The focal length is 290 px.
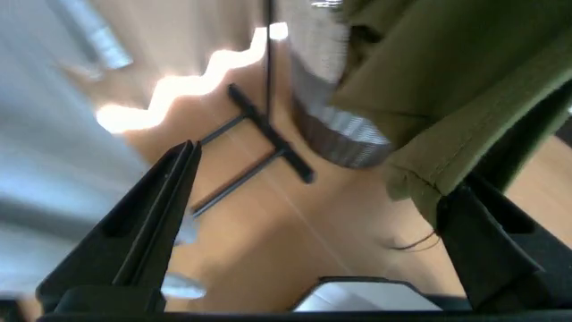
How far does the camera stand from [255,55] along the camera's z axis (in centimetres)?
93.6

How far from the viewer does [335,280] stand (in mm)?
508

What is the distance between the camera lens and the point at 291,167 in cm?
82.4

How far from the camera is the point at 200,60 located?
2.802 feet

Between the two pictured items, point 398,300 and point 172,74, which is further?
point 172,74

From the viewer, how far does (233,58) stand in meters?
0.916

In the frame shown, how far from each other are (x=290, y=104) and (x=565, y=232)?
85.2cm

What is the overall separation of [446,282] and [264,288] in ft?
1.499

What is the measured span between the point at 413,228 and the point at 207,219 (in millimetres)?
545

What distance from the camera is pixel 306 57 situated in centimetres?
57.6

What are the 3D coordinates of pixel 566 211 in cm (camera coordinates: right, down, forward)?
(81.2, 14.5, 82.4)

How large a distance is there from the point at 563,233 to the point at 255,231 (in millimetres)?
855

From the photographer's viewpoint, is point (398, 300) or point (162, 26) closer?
point (398, 300)

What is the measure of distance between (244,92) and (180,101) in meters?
0.193

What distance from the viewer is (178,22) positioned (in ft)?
2.362

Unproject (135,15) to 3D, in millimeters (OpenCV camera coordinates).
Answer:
(-328, -325, 649)

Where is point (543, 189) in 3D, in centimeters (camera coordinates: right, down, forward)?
(76.8, 8.3, 84.4)

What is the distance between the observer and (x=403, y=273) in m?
0.733

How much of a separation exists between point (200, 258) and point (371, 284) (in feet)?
1.325

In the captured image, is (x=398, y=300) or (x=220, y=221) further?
(x=220, y=221)

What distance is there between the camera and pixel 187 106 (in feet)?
2.841
